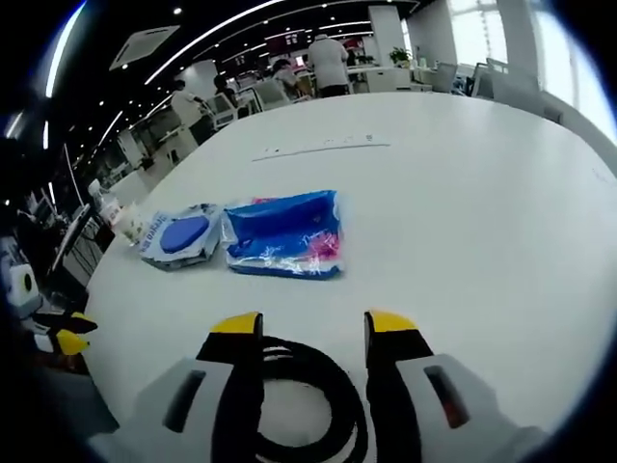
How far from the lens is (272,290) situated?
185 mm

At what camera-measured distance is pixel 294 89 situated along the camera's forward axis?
193.4 centimetres

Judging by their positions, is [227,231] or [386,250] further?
[227,231]

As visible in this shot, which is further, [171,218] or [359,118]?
[359,118]

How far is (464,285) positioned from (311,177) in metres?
0.254

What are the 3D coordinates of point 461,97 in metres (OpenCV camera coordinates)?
(0.658, -0.576, 0.575)

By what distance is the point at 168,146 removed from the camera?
3.889 m

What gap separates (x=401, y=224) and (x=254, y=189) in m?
0.237

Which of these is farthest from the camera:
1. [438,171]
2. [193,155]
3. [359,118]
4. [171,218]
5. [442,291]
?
[193,155]

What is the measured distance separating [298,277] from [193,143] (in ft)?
13.713

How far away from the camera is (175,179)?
1.734 ft

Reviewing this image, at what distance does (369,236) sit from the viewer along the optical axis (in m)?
0.201

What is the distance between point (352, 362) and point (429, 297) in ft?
0.262

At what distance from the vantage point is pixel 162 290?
215 millimetres

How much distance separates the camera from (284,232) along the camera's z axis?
215 millimetres

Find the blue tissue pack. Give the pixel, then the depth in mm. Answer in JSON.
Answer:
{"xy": [285, 233], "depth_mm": 215}

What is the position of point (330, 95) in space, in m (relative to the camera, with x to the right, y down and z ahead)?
(0.231, -1.690, 2.180)

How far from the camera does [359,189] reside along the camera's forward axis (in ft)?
0.854

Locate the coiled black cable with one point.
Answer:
(308, 396)
